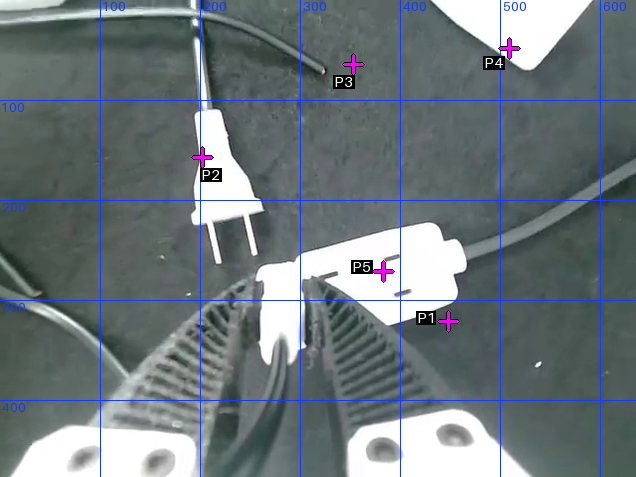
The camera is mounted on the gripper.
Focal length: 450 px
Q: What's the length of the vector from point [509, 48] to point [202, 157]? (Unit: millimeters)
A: 116mm
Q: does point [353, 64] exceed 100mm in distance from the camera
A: Yes
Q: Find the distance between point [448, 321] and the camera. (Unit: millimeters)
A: 158mm
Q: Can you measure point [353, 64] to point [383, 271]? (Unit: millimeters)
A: 77mm
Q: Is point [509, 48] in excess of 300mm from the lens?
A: No
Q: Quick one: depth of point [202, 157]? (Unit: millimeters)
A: 158mm
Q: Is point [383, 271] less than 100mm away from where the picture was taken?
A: No
